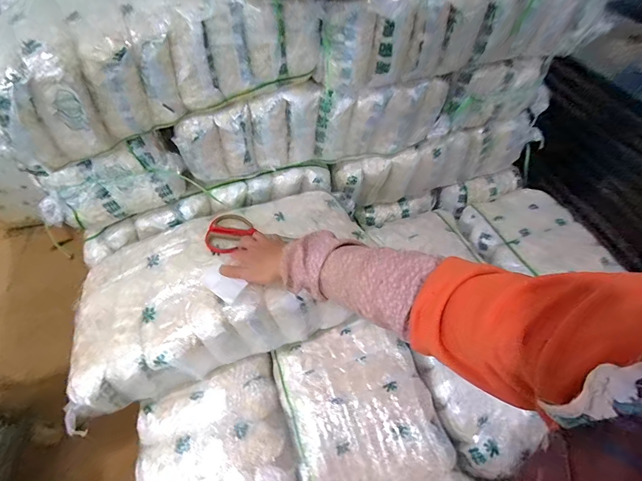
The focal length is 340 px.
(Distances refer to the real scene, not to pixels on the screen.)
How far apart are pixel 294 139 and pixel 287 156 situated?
0.043 meters

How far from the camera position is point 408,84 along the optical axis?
27.76 inches

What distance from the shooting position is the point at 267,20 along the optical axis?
0.568m

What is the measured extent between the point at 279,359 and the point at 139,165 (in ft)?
1.599

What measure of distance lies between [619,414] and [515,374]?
0.321 feet

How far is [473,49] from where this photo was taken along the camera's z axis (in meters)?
0.696

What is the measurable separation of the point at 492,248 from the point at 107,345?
0.862 meters

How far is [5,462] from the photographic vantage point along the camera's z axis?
102.6cm

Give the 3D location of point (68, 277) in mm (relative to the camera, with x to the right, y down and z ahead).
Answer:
(-1110, 164, 1497)

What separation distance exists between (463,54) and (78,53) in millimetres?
688

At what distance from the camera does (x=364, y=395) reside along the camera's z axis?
671mm

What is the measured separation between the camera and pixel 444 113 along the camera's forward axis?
78.5 cm

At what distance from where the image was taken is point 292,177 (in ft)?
2.589

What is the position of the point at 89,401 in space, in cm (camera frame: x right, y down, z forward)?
(-38.1, 26.6, 56.1)

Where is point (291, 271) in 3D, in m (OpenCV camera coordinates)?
(-0.044, 0.047, 0.508)

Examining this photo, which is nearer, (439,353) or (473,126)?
(439,353)

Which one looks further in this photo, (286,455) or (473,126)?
(473,126)

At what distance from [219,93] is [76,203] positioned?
1.210ft

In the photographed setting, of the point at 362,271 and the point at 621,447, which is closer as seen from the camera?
the point at 621,447

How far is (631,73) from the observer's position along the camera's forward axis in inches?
43.51

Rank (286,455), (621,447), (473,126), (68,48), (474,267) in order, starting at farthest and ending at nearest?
(473,126)
(286,455)
(68,48)
(474,267)
(621,447)

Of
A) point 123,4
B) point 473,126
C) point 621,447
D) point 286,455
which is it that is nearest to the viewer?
point 621,447

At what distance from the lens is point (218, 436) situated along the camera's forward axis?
64.1cm
